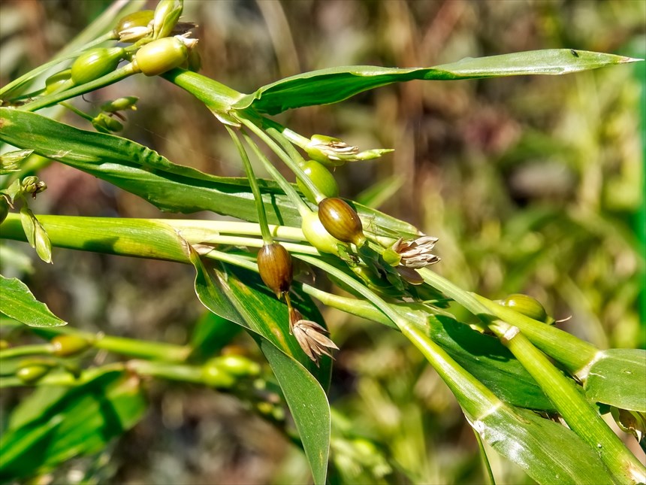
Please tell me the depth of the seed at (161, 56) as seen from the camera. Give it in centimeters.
It's about 18.8 cm away.
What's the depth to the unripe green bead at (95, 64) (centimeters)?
Approximately 19.0 cm.
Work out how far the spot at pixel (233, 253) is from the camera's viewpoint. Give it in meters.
Around 0.205 m.
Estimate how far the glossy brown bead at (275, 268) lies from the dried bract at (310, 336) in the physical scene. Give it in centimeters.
About 1.5 cm apart.
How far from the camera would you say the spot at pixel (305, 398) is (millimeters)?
184 mm or so.
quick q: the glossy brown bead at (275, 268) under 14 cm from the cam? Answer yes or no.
No.
